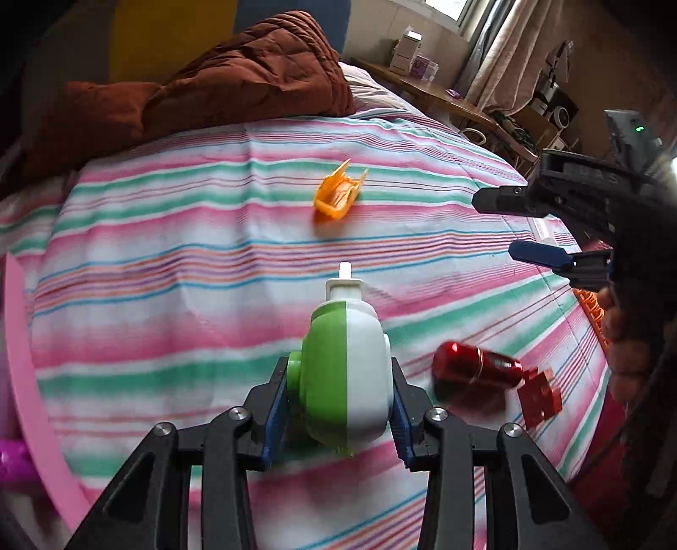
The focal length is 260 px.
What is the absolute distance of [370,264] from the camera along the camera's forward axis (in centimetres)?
18.7

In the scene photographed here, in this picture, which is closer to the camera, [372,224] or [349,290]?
[349,290]

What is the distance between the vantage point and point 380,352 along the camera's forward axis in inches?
3.65

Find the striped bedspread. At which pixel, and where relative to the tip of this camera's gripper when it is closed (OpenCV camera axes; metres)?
(169, 275), offset (-0.102, -0.047, 0.006)

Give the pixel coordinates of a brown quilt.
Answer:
[212, 93]

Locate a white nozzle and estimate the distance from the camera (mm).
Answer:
[347, 372], 86 mm

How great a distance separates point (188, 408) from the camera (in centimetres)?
10.5

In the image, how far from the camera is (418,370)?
0.500 feet

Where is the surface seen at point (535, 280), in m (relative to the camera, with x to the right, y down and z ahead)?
(0.244, -0.019, 0.251)

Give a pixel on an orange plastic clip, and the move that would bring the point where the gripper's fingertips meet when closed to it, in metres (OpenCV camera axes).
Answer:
(339, 195), offset (0.002, -0.118, 0.073)

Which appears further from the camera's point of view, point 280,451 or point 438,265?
point 438,265

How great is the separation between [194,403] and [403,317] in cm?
13.7

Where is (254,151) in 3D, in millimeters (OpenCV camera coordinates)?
(-83, -146, 224)

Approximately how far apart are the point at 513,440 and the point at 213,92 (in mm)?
362

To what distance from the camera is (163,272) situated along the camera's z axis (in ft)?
0.45

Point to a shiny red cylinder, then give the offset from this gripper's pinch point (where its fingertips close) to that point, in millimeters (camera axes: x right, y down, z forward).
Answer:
[476,368], offset (85, 9, 7)

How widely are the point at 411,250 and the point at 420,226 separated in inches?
1.45

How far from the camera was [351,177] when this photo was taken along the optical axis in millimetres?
241

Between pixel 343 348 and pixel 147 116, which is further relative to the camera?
pixel 147 116

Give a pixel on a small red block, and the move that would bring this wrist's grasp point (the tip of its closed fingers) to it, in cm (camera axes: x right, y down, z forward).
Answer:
(540, 398), offset (15.2, 4.1, 0.8)

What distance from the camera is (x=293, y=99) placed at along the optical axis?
26.3cm

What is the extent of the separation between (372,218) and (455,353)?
0.432 ft

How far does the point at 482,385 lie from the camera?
0.16 m
